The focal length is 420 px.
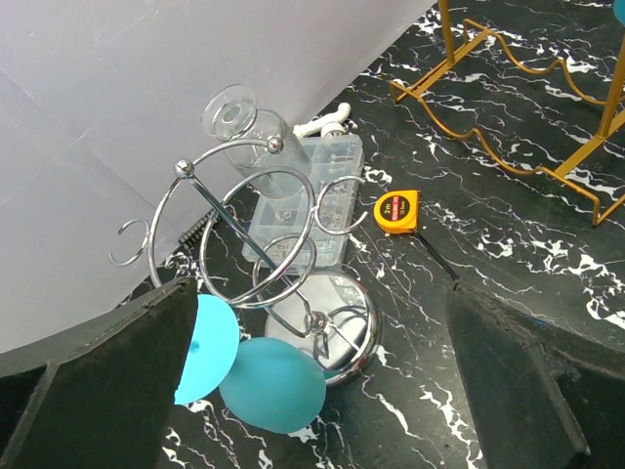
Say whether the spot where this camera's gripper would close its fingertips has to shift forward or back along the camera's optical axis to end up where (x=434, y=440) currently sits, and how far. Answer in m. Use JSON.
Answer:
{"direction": "forward", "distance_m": 0.272}

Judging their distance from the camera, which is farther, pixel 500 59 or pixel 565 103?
pixel 500 59

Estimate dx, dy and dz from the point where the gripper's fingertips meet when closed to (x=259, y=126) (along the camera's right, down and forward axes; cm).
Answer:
(-5.0, -11.6, 23.5)

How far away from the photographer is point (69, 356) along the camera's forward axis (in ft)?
0.267

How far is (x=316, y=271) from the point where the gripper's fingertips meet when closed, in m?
0.401

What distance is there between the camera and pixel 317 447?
18.04 inches

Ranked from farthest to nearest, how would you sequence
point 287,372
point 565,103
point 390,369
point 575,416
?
1. point 565,103
2. point 390,369
3. point 287,372
4. point 575,416

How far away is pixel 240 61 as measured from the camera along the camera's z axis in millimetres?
588

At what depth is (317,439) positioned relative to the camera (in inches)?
18.21

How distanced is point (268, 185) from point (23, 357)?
14.42 inches

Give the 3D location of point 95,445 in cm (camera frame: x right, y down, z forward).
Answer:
(-4.4, 4.3, 8.6)

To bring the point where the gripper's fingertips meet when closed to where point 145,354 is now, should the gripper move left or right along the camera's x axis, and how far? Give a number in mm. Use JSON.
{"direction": "left", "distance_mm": 46}

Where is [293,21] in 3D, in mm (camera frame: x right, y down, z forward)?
(-27, -305, 608)

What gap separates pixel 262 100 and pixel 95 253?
0.327 metres

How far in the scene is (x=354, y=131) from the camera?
2.195ft

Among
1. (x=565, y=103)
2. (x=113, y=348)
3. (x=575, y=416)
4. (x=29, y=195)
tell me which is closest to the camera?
(x=575, y=416)

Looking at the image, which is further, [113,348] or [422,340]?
[422,340]

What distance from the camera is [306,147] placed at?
0.630 meters

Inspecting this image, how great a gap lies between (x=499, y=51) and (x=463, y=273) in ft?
1.239

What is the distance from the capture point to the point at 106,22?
0.466 metres

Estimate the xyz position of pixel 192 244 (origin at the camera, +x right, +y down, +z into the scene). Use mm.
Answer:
(-187, 16, 670)

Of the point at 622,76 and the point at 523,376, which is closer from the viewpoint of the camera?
the point at 523,376

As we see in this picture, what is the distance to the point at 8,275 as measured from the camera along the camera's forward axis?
0.542 meters

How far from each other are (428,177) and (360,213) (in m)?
0.105

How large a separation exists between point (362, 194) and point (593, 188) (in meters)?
0.286

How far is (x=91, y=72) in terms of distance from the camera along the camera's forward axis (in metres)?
0.482

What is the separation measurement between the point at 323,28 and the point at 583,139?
400mm
